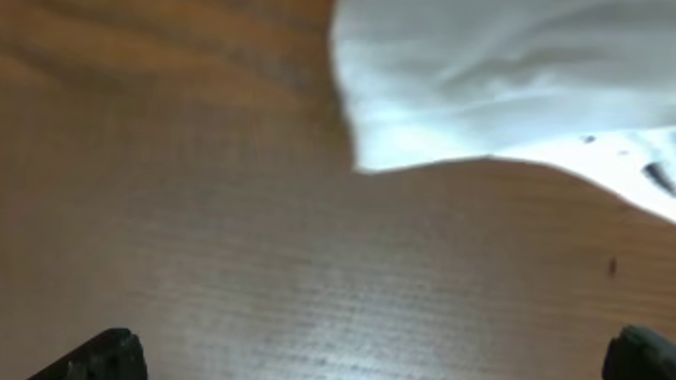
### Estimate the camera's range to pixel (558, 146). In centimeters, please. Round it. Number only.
18

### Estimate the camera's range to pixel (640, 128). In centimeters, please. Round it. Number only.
18

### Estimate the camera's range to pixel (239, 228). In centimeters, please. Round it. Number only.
20

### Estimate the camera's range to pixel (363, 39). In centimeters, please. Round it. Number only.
18

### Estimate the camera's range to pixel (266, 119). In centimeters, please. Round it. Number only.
19

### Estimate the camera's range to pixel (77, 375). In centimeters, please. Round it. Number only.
8

